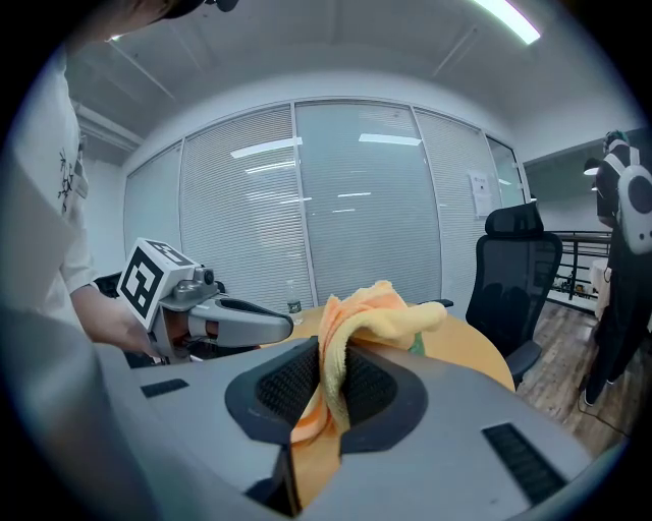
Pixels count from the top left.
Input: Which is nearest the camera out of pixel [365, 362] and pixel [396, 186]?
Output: pixel [365, 362]
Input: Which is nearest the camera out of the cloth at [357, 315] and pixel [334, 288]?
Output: the cloth at [357, 315]
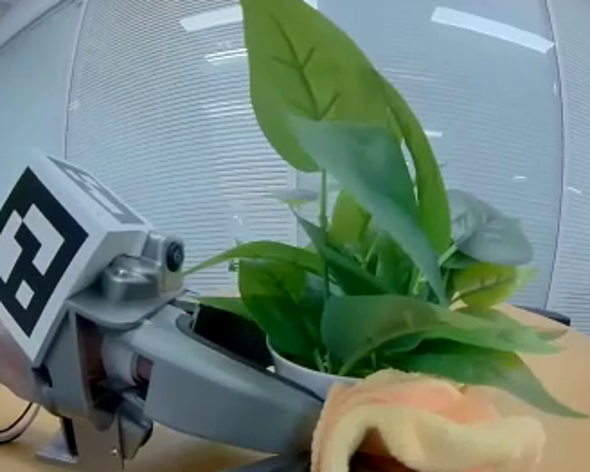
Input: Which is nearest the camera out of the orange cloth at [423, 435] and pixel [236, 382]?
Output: the orange cloth at [423, 435]
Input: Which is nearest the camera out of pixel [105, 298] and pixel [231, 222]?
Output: pixel [105, 298]
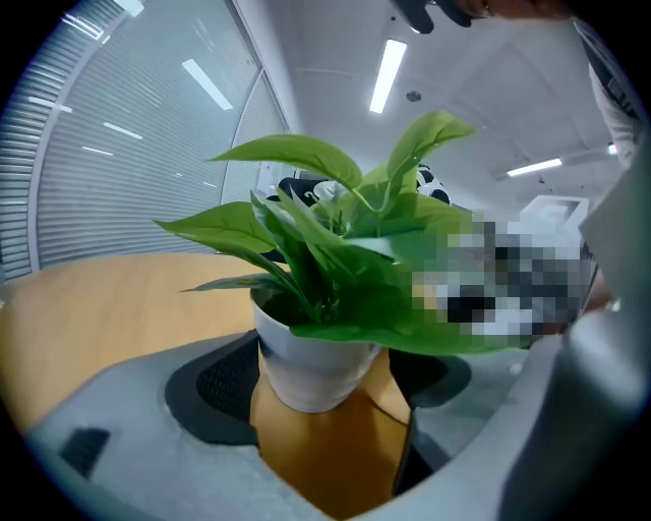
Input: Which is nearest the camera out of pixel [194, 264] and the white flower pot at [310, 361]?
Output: the white flower pot at [310, 361]
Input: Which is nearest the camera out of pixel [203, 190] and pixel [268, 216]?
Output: pixel [268, 216]
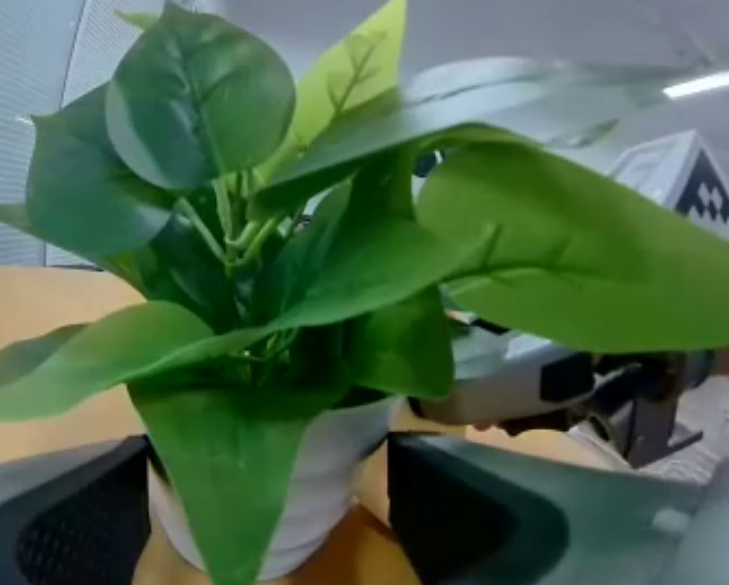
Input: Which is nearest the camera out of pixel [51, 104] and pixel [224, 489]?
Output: pixel [224, 489]
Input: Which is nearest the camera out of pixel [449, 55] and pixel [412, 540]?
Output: pixel [412, 540]
